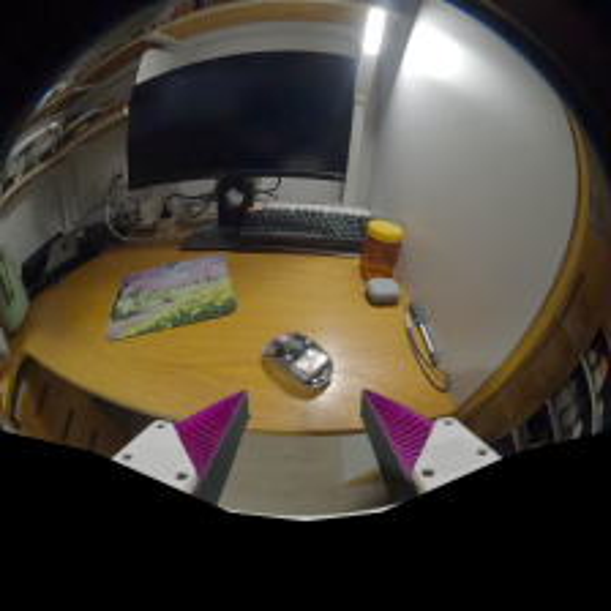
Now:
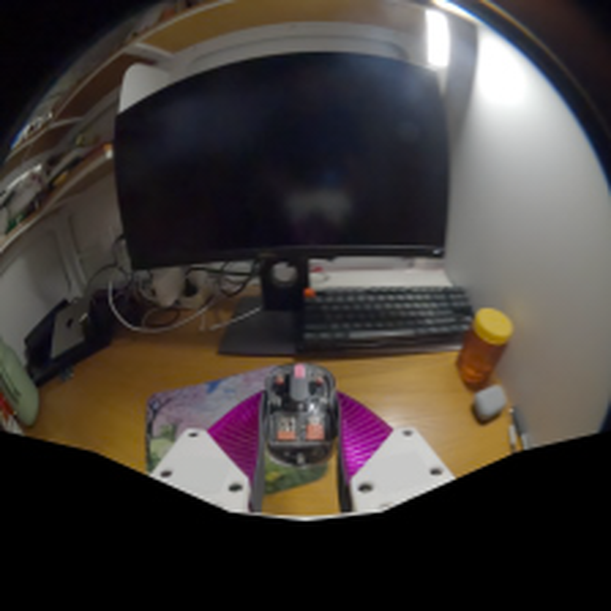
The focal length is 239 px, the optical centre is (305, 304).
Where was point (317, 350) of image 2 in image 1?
[248, 244]
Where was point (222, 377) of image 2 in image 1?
[178, 261]
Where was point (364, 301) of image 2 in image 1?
[288, 215]
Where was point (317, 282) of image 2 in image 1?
[259, 206]
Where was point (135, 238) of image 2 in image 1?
[135, 167]
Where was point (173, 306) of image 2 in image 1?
[151, 227]
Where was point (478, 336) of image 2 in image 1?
[368, 234]
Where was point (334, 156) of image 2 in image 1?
[267, 115]
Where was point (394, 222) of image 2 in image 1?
[304, 154]
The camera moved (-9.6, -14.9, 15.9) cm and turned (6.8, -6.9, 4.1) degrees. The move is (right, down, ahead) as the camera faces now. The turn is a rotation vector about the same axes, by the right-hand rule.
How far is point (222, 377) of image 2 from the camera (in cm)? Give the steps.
In image 1: (178, 261)
Lens distortion: too large to triangulate
Depth ≈ 39.4 cm
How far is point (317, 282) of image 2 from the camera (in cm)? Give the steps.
In image 1: (259, 206)
Lens distortion: too large to triangulate
Depth ≈ 53.0 cm
